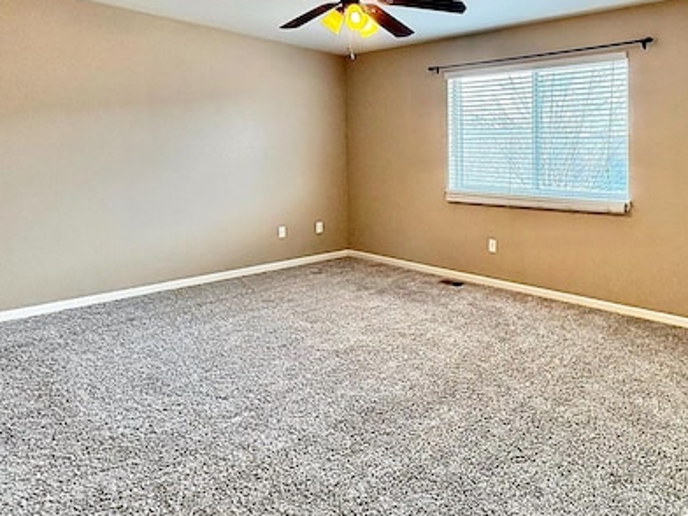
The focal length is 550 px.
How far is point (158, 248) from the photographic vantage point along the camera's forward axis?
17.1ft

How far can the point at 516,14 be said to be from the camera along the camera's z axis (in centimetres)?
424

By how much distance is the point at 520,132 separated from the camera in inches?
186

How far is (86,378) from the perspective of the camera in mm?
3333

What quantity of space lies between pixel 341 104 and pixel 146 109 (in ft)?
7.28

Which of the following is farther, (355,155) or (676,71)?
(355,155)

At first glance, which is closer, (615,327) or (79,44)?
(615,327)

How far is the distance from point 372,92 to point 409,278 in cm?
213

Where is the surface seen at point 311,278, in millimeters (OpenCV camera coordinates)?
(-295, 184, 5575)

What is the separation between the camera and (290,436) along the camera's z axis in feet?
8.41

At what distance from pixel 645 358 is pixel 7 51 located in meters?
4.84

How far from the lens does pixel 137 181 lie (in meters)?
4.99

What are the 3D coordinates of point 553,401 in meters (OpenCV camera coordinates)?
(1.06, 0.72, 2.74)

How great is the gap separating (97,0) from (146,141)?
1.15 meters

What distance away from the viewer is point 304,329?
405 centimetres

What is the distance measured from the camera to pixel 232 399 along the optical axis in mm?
2973

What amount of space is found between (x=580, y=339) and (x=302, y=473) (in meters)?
2.19

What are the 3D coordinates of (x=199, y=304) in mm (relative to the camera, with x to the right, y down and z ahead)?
(-1161, 364, 4770)

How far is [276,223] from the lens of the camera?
598cm

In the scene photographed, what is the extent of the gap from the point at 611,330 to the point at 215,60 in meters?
4.20

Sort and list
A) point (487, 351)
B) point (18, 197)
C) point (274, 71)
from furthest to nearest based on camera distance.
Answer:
point (274, 71)
point (18, 197)
point (487, 351)

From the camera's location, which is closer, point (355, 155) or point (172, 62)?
point (172, 62)

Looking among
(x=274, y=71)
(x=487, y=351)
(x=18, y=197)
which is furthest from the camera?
(x=274, y=71)
